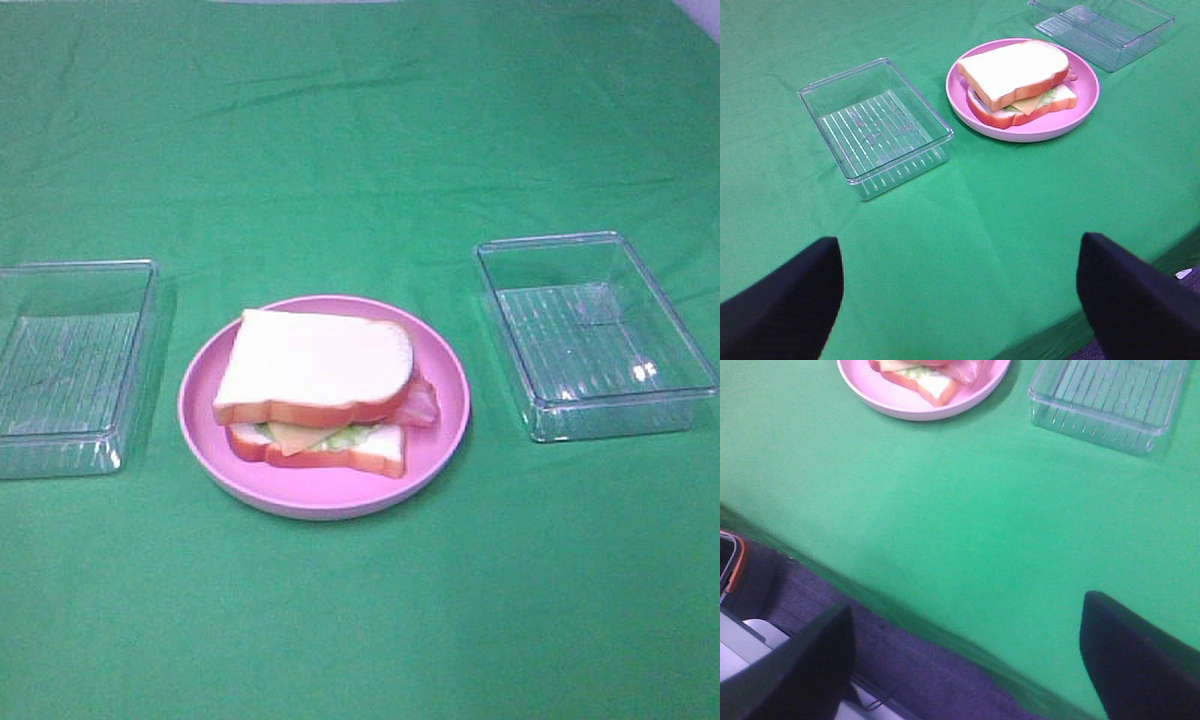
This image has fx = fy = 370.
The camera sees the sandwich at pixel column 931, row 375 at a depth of 0.413 m.
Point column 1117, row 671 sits 0.097 m from the camera.
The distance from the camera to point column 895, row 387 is 0.437 m.
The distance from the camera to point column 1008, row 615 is 0.324 m.
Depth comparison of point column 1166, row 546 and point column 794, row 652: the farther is point column 1166, row 546.
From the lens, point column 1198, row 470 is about 0.369 m away.
